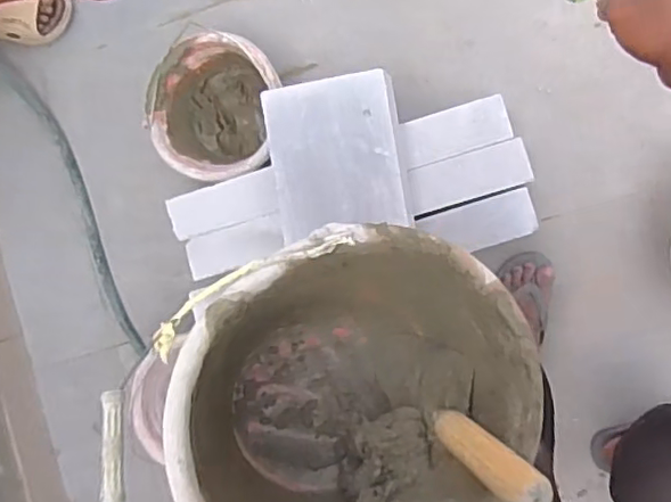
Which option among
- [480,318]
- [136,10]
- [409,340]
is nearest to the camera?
[480,318]

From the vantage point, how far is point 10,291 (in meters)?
1.454

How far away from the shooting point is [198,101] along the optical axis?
1244 millimetres

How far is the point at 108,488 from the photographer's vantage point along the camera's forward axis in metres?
0.484

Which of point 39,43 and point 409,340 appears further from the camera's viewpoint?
point 39,43

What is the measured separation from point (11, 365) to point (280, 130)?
0.783 metres

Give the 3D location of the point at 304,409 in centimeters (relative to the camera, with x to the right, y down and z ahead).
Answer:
(-2.7, 15.5, 69.3)

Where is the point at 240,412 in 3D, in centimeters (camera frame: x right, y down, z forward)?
(-8.8, 15.3, 68.1)

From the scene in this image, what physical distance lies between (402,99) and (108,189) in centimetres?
61.1

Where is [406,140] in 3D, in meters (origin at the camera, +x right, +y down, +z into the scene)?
(0.116, -0.179, 1.040)

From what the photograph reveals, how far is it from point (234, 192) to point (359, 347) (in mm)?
470

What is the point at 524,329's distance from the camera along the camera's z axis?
557 mm

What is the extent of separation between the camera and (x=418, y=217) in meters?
1.064

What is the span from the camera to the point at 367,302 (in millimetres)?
708

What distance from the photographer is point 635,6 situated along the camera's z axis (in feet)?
1.428

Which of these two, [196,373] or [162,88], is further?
[162,88]

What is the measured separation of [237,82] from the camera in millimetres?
1265

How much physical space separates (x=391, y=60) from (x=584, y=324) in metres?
0.617

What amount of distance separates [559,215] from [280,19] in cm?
65.4

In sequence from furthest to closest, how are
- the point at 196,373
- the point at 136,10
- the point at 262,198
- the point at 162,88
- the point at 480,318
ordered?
the point at 136,10
the point at 162,88
the point at 262,198
the point at 480,318
the point at 196,373

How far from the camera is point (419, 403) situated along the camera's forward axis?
0.646m

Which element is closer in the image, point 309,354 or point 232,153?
point 309,354

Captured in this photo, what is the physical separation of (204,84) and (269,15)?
7.45 inches
